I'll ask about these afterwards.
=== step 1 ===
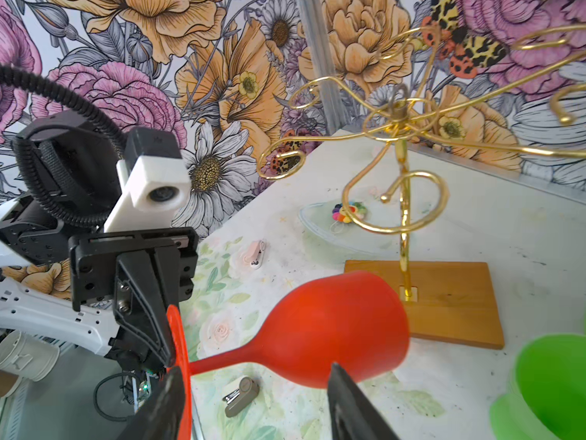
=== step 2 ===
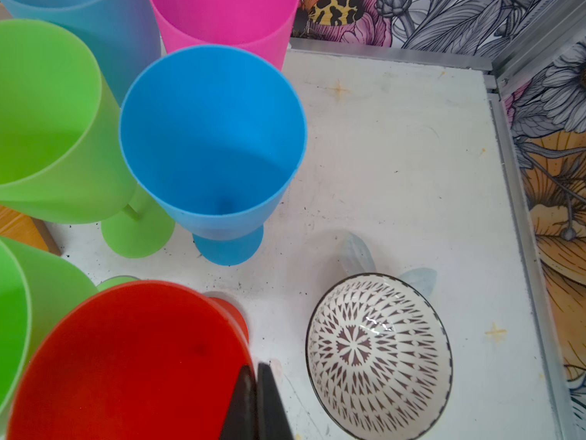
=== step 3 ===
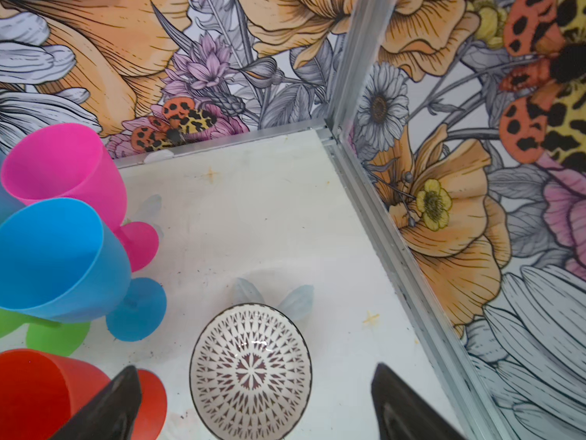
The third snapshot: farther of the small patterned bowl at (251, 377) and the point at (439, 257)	the point at (439, 257)
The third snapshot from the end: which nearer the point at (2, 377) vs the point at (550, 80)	the point at (550, 80)
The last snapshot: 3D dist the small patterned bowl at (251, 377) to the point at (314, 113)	17.5 in
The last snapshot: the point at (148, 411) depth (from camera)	9.2 in
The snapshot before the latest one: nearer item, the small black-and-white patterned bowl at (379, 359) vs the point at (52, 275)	the point at (52, 275)
